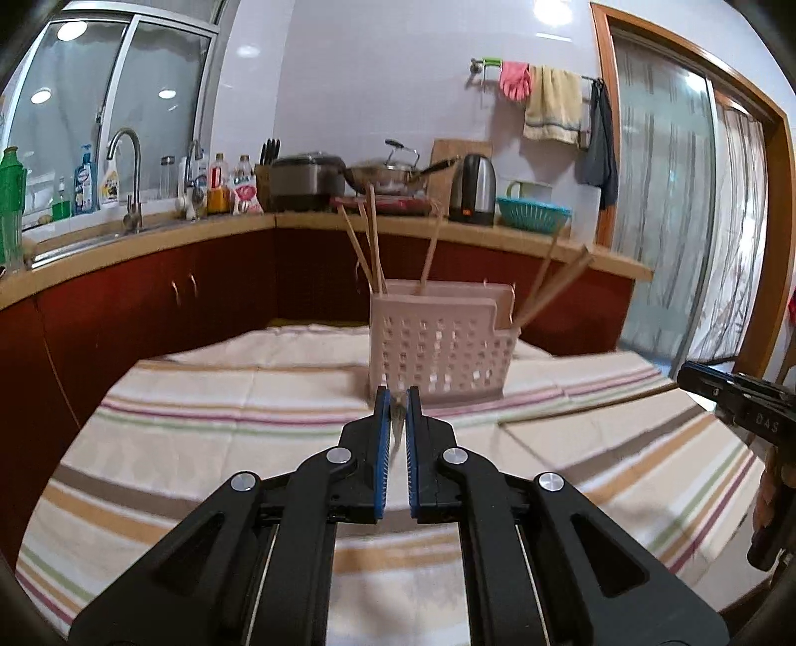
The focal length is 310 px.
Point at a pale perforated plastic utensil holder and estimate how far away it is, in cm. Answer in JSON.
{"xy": [448, 342], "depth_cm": 33.8}
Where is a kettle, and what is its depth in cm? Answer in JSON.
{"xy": [473, 176], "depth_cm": 80.9}
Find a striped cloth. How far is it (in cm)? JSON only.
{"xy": [263, 400], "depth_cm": 35.6}
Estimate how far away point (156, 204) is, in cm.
89.6
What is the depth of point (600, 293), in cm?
66.0
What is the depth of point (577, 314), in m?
0.701
